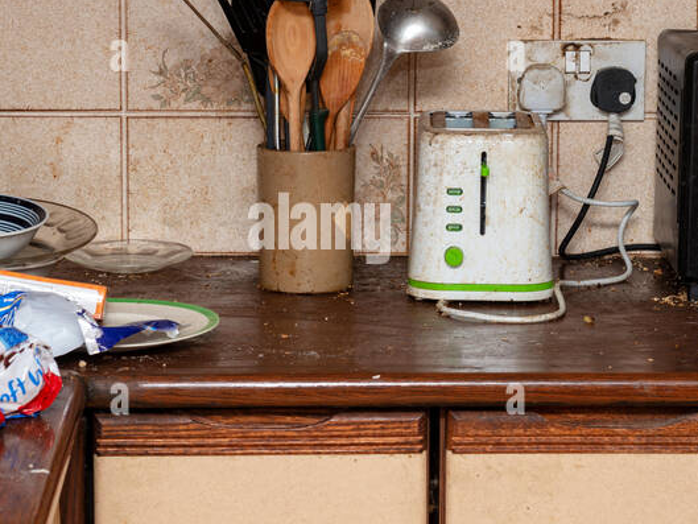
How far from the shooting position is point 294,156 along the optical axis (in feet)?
7.11

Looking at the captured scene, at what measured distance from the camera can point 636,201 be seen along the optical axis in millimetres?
2467

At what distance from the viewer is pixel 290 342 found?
6.60ft

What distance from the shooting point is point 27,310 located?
186cm

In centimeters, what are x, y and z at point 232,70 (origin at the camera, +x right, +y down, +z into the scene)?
(-16, -26, 241)

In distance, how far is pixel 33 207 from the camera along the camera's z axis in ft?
7.63

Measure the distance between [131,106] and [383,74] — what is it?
1.22 ft

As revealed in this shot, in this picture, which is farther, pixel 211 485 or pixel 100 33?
pixel 100 33

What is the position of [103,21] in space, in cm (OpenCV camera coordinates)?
(-33, -32, 239)

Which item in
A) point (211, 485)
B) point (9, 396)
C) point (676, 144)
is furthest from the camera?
point (676, 144)

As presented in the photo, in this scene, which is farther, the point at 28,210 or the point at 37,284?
the point at 28,210

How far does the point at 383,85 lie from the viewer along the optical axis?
2.41m

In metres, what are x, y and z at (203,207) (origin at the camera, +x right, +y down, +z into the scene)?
(-0.20, -0.07, 2.45)

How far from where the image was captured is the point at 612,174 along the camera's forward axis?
2471 mm

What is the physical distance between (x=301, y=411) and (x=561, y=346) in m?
0.32

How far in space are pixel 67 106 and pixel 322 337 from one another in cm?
59

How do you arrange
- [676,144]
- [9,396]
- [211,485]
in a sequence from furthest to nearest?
[676,144], [211,485], [9,396]

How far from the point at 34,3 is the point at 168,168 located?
28 centimetres

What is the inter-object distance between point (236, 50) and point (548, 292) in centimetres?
55

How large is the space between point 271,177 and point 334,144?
9cm

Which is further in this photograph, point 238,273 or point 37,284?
point 238,273

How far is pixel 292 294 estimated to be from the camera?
7.34 feet

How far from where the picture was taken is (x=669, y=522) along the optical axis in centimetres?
190
